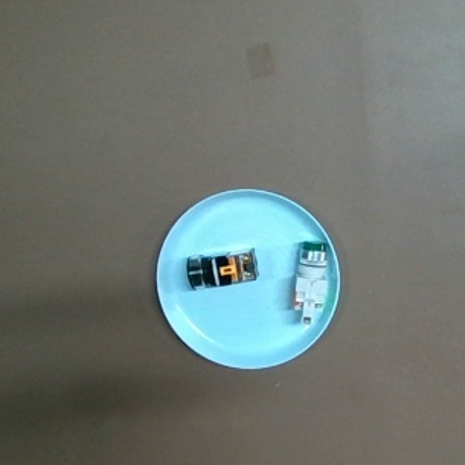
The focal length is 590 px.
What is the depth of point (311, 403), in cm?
64.0
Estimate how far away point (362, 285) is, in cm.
61.3
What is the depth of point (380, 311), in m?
0.618
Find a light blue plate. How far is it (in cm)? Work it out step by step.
Pixel: (246, 327)
Opposite edges: (157, 279), (339, 279)
Size in pixels = 339 - 157 = 182 px
Physical size ≈ 18.5 cm
Distance = focal length * physical size / size in pixels = 590 * 18.5 / 182 = 60.0 cm
